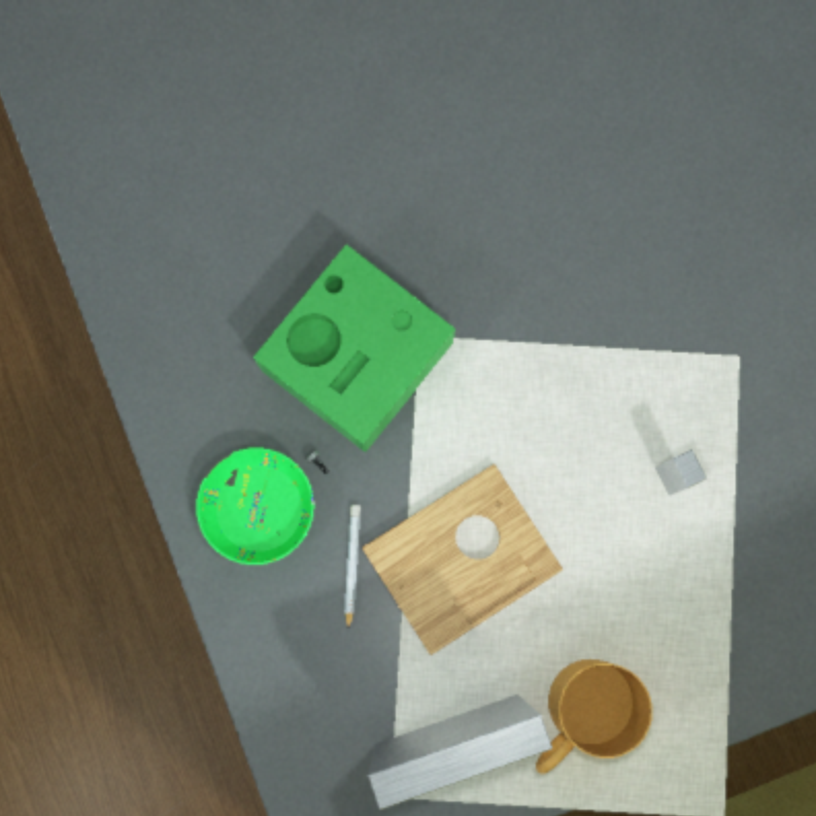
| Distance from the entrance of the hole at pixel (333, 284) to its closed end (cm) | 1.7 cm |
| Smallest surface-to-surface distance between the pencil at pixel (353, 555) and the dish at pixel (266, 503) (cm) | 3.7 cm |
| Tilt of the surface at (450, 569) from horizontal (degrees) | 0° |
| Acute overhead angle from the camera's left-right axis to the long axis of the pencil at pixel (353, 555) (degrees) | 87° |
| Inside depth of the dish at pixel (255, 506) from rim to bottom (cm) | 2.4 cm |
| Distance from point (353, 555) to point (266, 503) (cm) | 9.6 cm |
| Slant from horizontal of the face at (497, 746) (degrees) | 0° |
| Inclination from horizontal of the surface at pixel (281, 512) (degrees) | 0° |
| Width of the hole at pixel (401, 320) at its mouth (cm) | 1.9 cm |
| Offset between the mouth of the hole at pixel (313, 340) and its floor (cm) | 2.0 cm |
